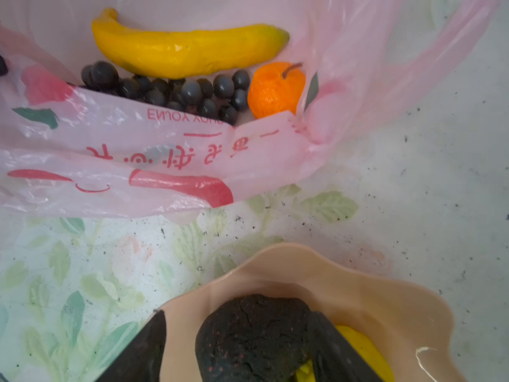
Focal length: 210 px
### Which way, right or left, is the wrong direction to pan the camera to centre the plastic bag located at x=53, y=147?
Right.

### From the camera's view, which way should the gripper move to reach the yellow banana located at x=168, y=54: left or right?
Left.

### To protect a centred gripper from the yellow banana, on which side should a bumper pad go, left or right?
Left.

